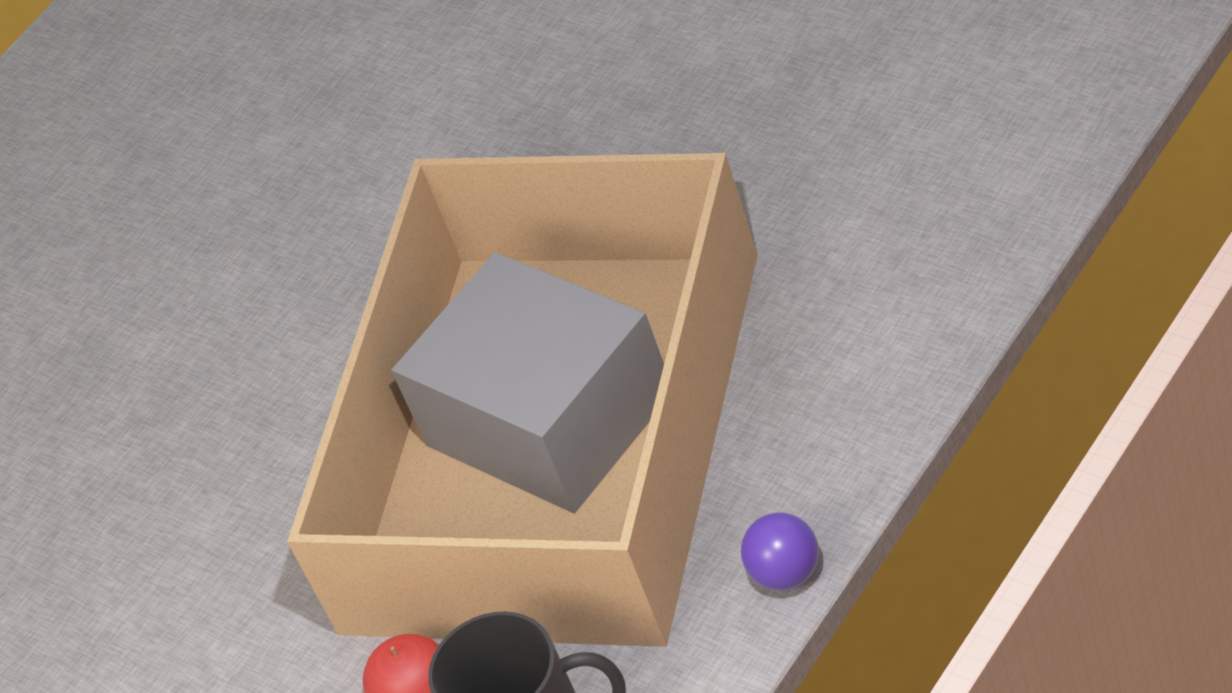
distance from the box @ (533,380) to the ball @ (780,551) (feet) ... 0.8
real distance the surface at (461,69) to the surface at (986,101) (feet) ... 1.6
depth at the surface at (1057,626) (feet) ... 6.0
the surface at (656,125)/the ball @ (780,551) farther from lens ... surface at (656,125)
